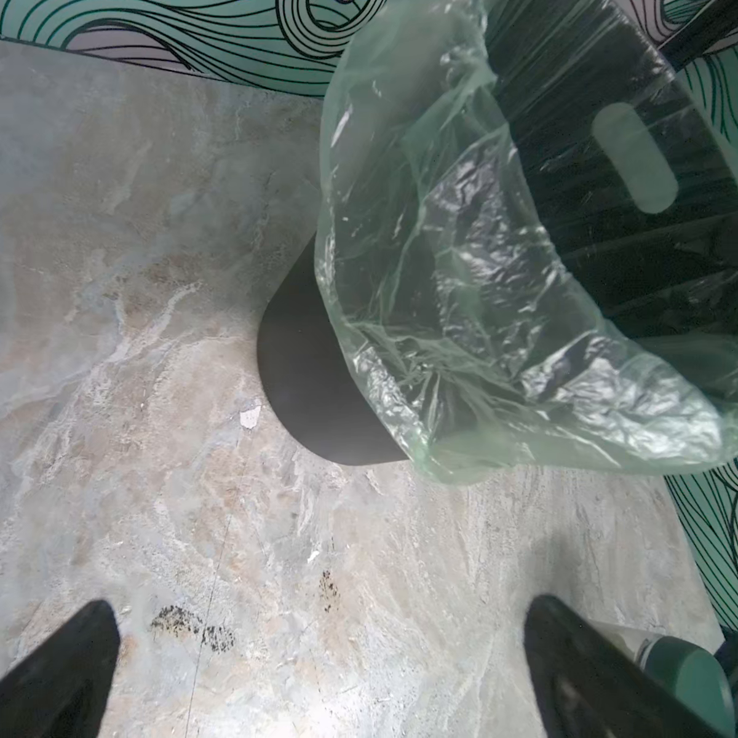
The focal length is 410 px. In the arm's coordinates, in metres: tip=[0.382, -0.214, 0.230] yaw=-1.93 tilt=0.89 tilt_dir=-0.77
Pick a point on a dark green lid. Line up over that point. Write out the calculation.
Dark green lid: pixel (682, 667)
Where the gripper would land: (179, 556)
Offset right in the image ~ 0.365 m
Offset up in the image ~ -0.082 m
Image right, in the arm's axes = (cos(yaw), sin(yaw)) = (cos(-1.93), sin(-1.93)) = (-0.352, -0.936)
Image up, in the arm's axes = (-sin(yaw), cos(yaw)) = (0.936, -0.352)
Move = offset right * image right + offset up * image up = 0.365 * (-0.352, -0.936) + (-0.082) * (0.936, -0.352) = (-0.205, -0.313) m
Target = tip + move = (0.382, -0.214) + (-0.205, -0.313) = (0.177, -0.527) m
Distance to move = sqrt((-0.205)**2 + (-0.313)**2) = 0.374 m
Lined up already (within 0.02 m)? 0.374 >= 0.02, so no
